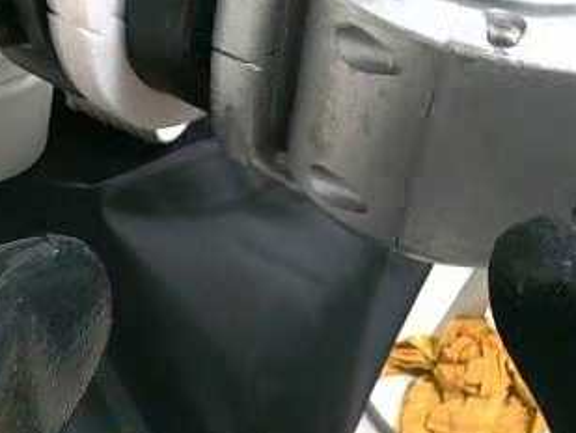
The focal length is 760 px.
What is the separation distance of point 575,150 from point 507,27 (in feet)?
0.064

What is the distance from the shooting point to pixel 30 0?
0.419 ft

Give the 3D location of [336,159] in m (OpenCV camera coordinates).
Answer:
(0.007, -0.009, 0.118)

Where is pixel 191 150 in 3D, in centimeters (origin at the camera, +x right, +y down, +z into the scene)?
(-2.9, -2.0, 22.5)

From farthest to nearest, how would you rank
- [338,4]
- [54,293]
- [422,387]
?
1. [422,387]
2. [338,4]
3. [54,293]

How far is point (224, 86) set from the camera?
0.120m

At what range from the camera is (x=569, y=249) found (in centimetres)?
8.7

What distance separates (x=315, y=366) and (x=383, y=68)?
0.312 ft

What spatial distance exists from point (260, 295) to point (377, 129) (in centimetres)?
9.1

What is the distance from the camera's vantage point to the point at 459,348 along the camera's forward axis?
949 mm

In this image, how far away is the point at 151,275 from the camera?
0.622 ft

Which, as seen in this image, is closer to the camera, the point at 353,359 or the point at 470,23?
the point at 470,23

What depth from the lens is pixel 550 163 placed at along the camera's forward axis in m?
0.107

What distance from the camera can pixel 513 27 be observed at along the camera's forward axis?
10.1 cm

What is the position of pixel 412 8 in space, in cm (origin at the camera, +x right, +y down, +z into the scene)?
(1.7, -2.8, 10.2)

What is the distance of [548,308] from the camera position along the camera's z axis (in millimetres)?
86

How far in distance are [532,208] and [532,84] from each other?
0.067 feet

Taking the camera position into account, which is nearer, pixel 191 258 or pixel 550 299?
pixel 550 299

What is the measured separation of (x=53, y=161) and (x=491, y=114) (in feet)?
0.470

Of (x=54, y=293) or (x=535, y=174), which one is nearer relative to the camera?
(x=54, y=293)

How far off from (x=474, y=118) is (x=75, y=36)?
6.6 centimetres

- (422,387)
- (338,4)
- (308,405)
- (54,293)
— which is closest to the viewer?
(54,293)

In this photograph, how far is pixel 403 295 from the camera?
21.0 centimetres
